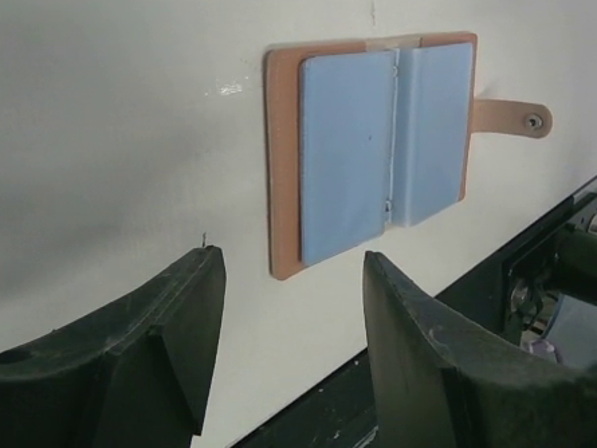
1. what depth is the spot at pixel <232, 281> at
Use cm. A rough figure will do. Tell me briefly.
The spot at pixel <232, 281> has a depth from the camera of 23 centimeters.
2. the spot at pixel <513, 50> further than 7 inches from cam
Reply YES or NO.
YES
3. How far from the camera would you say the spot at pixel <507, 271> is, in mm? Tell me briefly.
Seen from the camera, the spot at pixel <507, 271> lies at a depth of 425 millimeters.
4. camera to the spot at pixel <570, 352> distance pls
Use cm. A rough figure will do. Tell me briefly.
Along the camera's viewing axis, the spot at pixel <570, 352> is 63 centimeters out.
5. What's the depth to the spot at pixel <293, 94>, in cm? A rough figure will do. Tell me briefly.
In this image, the depth of the spot at pixel <293, 94> is roughly 22 centimeters.
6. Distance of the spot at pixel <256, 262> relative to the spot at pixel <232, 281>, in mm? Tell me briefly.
distance from the spot at pixel <232, 281> to the spot at pixel <256, 262> is roughly 14 millimeters
